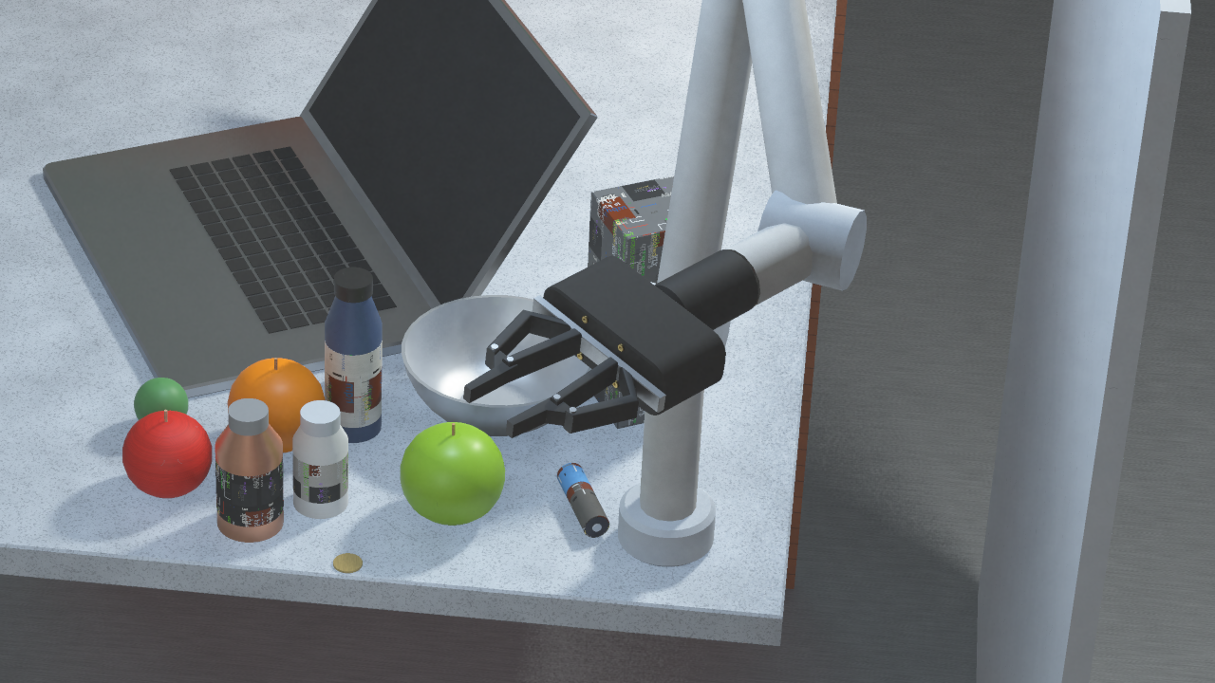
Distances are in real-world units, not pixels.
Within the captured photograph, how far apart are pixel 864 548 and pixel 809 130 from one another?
1633mm

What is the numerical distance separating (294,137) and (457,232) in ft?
0.897

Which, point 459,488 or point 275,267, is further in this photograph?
point 275,267

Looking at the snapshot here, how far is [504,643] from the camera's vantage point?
3898mm

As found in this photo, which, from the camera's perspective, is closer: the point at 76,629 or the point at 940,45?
the point at 76,629

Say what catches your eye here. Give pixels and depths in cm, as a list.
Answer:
- laptop (331,193): 314.7 cm

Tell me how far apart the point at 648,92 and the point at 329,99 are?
303mm

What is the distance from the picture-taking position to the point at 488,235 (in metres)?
2.978

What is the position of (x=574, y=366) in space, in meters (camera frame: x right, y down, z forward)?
(-0.026, 0.020, 2.920)

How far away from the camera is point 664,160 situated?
10.615 feet

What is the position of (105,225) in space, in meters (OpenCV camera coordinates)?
(-0.425, -0.099, 3.093)

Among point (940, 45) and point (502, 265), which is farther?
point (940, 45)

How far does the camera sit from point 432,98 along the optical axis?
121.93 inches

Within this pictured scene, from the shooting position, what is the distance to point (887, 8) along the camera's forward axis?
198.72 inches

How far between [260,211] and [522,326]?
0.804 meters

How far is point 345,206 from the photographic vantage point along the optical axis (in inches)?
123.32

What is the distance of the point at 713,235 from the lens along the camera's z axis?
2636 millimetres

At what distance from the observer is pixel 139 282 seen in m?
3.026
